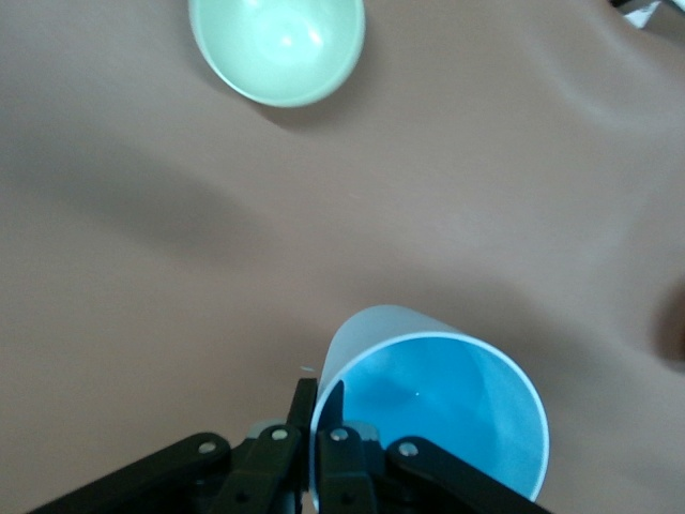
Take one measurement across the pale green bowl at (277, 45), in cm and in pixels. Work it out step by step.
True size ~ 12.8 cm
Edge pixels: (201, 54), (360, 54)
Size in pixels = 360 - 201 = 159 px
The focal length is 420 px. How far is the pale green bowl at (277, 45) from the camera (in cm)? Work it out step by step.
Depth = focal length * true size / size in pixels = 420 * 12.8 / 159 = 33.8 cm
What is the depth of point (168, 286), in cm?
41.8
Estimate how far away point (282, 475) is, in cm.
9.5
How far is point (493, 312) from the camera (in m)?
0.468
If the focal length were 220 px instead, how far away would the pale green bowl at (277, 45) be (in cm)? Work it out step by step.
Depth = focal length * true size / size in pixels = 220 * 12.8 / 159 = 17.7 cm
